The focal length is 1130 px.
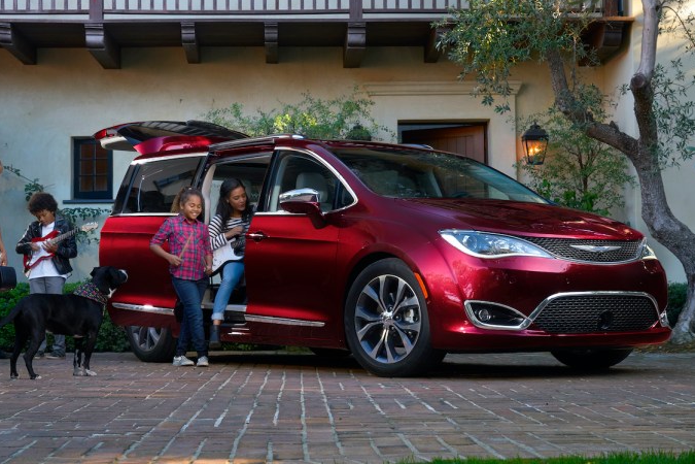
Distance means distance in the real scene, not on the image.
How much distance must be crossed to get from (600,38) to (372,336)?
8.10 metres

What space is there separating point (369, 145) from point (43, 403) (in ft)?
11.8

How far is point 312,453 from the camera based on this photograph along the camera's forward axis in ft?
15.3

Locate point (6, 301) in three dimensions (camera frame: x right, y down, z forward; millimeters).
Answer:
(-3913, 798, 13070)

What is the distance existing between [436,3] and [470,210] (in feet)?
26.1

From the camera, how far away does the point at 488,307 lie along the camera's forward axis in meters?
7.51

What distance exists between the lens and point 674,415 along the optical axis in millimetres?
5821

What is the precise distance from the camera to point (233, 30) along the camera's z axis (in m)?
15.4

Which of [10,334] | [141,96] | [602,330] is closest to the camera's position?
[602,330]

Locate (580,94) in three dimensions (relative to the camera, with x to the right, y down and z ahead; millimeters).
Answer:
(2610, -1542, 12662)

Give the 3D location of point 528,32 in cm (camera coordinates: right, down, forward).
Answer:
(192, -211, 1195)

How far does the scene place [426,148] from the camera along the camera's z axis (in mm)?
9599

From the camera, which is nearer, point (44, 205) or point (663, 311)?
point (663, 311)

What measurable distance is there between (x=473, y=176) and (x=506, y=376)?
172 centimetres

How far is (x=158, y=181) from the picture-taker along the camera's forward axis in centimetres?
1050

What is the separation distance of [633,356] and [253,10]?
7.08 m

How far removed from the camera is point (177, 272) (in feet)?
30.3

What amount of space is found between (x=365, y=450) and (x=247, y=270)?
4459 millimetres

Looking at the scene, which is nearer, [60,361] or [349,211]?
[349,211]

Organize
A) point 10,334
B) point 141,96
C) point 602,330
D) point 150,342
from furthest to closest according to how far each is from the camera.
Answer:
point 141,96
point 10,334
point 150,342
point 602,330

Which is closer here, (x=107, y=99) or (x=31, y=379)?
(x=31, y=379)

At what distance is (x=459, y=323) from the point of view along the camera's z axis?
24.5 ft

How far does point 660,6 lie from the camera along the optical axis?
37.8 feet
